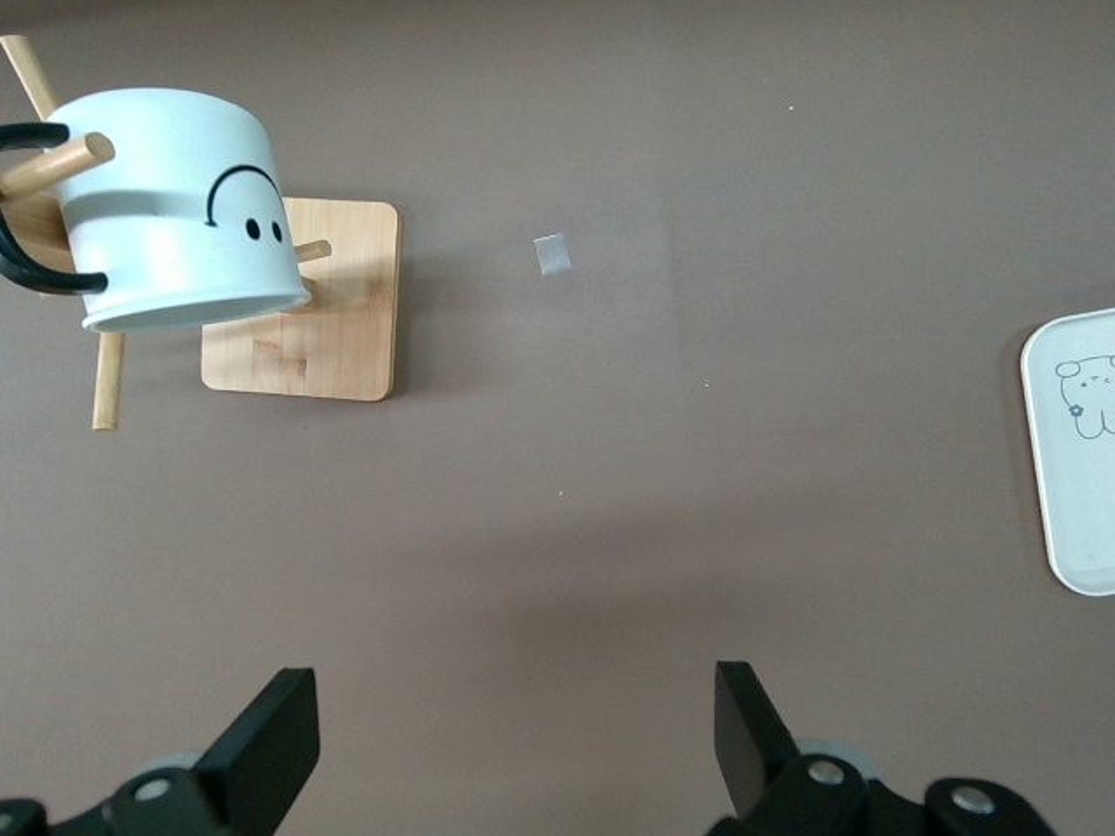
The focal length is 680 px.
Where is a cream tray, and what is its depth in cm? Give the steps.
Location: (1081, 453)
Edge pixels: (1067, 316), (1067, 587)
Size in the image = 587 − 316 = 271 px
True size ≈ 21.1 cm
Distance from the camera = focal length × true size / size in the image = 680 × 21.1 / 271 = 52.9 cm
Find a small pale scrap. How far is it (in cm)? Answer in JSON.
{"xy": [553, 256], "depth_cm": 54.1}
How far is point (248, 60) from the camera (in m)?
0.547
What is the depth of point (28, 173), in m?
0.235
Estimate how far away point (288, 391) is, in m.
0.557
